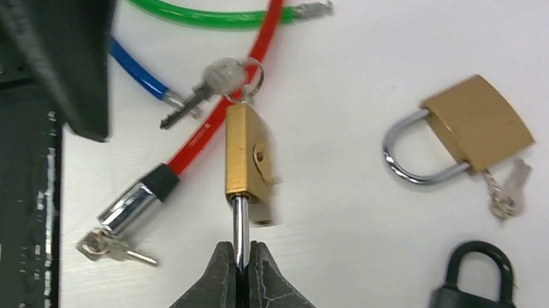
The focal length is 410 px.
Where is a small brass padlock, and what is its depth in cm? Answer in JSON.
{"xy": [475, 120], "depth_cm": 29.4}
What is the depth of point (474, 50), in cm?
33.4
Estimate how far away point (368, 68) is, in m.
0.334
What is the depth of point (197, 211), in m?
0.302
